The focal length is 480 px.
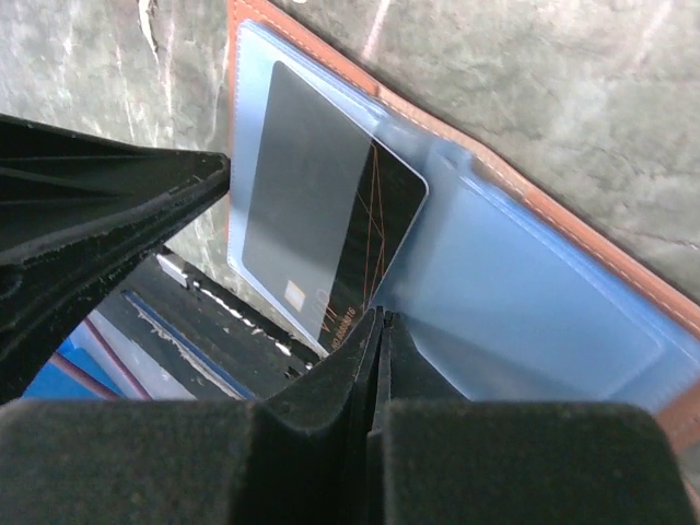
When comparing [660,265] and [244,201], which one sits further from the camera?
[244,201]

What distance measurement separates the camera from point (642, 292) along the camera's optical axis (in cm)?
9.2

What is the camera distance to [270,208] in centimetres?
16.1

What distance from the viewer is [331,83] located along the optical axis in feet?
0.401

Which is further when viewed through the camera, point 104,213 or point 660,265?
point 104,213

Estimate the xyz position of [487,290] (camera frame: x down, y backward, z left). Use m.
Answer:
(0.007, -0.116, -0.035)

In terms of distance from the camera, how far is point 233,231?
185 millimetres

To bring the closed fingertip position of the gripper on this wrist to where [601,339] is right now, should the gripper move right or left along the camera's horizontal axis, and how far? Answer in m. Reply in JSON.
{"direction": "right", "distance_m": 0.045}

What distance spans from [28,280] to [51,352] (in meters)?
0.027

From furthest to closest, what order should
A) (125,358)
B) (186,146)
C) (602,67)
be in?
(125,358), (186,146), (602,67)

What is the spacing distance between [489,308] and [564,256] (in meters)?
0.026

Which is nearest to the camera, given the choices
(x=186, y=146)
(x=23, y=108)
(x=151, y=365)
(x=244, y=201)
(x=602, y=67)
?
(x=602, y=67)

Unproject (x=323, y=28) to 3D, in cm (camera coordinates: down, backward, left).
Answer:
(-6.0, -12.4, 0.7)

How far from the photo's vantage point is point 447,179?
0.111 m

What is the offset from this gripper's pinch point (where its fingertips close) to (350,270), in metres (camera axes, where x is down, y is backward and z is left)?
(-0.015, 0.003, 0.010)

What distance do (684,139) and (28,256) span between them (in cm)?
14.5

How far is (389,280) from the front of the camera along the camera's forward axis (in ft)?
0.450

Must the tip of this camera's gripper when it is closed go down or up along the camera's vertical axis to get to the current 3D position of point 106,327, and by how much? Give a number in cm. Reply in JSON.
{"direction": "down", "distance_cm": 3.9}

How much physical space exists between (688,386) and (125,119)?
0.244m

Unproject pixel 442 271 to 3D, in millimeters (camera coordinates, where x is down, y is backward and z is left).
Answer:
(2, -123, -25)

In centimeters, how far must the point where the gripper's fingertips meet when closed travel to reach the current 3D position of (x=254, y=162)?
6.6

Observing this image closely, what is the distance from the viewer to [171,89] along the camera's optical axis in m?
0.191

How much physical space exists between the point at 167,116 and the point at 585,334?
0.589ft

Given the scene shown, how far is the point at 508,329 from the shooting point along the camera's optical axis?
11.7cm

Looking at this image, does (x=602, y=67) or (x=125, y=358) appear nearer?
(x=602, y=67)

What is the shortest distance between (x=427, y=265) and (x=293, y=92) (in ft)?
0.197

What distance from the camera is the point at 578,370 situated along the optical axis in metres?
0.107
